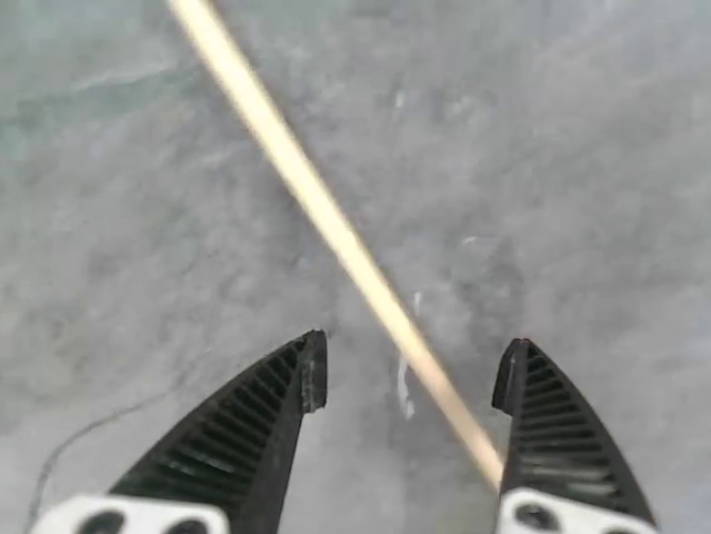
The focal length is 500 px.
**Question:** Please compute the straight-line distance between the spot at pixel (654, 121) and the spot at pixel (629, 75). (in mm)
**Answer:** around 13 mm

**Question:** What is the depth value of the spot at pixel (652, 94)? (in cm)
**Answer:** around 11.6 cm

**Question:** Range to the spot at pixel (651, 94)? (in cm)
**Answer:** around 11.6 cm

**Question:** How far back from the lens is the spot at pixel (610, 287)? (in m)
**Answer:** around 0.139 m

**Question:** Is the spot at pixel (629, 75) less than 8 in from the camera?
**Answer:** yes

